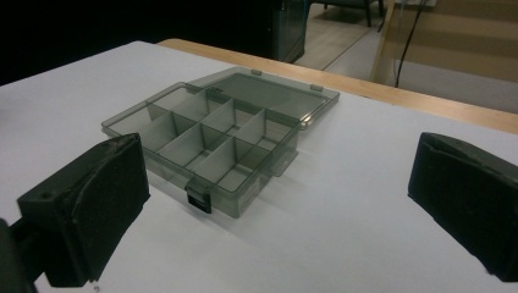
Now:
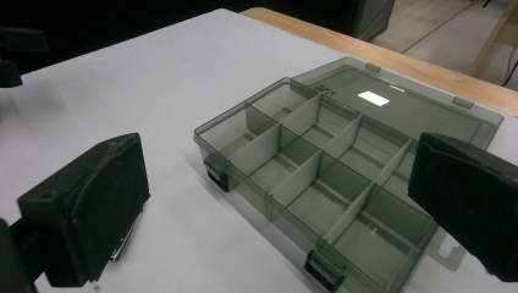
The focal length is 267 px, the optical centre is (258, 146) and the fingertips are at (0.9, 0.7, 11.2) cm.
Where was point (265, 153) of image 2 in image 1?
[163, 136]
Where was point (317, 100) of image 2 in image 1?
[203, 94]
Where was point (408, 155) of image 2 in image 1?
[268, 122]
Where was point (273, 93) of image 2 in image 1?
[171, 94]
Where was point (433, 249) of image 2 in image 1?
[268, 170]
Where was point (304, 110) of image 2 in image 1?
[192, 101]
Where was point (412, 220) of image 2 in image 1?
[259, 158]
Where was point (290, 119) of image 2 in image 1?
[180, 108]
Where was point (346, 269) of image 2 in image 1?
[209, 188]
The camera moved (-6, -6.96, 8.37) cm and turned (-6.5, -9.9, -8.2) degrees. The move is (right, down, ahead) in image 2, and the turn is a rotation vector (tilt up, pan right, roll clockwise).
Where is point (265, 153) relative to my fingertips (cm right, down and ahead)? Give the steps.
Same point in image 1: (163, 136)
Lens distortion: small
Corrected for the turn = (163, 136) rotated by (6.5, 9.9, 8.2) degrees = (216, 97)
Shift in y = 97 - 153 = -56 px
Pixels from centre = 97 - 146 = -49 px
Depth = (focal length · move down - pixels from centre · move ahead) / shift = (267 · (-6.96) - (-49) · 8.37) / (-56) = (-1858.32 - (-410.13)) / (-56) = -1448.19 / (-56) = 25.9 cm
Right of the camera = (x - centre x) · depth / focal length = (265 - 258) · 25.9 / 267 = 0.7 cm
Down from the camera = (y - centre y) · depth / focal length = (153 - 146) · 25.9 / 267 = 0.7 cm
Offset = (right, down, depth) - fingertips = (0.7, 0.7, 25.9) - (0.9, 0.7, 11.2) = (-0.2, 0.0, 14.7) cm
If I closed now, would that point be between the fingertips? no
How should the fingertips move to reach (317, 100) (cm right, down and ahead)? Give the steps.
Same point in image 1: (203, 94)
Lens distortion: small
Corrected for the turn = (203, 94) rotated by (6.5, 9.9, 8.2) degrees = (259, 59)
Shift in x = 259 - 317 = -58 px
Pixels from centre = 259 - 258 = 1 px
Depth = (focal length · move right - pixels from centre · move ahead) / shift = (267 · (-6) - 1 · 8.37) / (-58) = (-1602 - 8.37) / (-58) = -1610.37 / (-58) = 27.8 cm
Right of the camera = (x - centre x) · depth / focal length = (317 - 258) · 27.8 / 267 = 6.1 cm
Down from the camera = (y - centre y) · depth / focal length = (100 - 146) · 27.8 / 267 = -4.8 cm
Offset = (right, down, depth) - fingertips = (6.1, -4.8, 27.8) - (0.9, 0.7, 11.2) = (5.2, -5.5, 16.6) cm
If I closed now, would that point be between the fingertips? no
